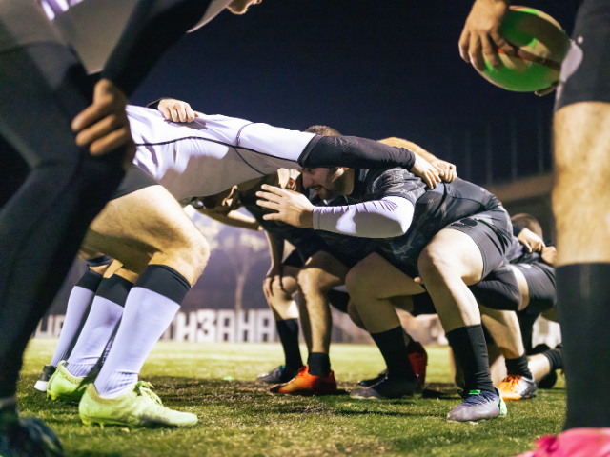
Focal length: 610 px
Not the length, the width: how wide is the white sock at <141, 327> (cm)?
Somewhere near 9.7 cm.
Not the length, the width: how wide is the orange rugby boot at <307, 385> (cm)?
Somewhere near 11.4 cm.
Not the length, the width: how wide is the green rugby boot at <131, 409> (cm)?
Somewhere near 10.5 cm.
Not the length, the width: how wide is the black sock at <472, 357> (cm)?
Somewhere near 9.0 cm.
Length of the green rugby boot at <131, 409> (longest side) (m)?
It's about 0.276 m long.
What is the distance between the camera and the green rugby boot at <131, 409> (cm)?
Maybe 142.1 cm.
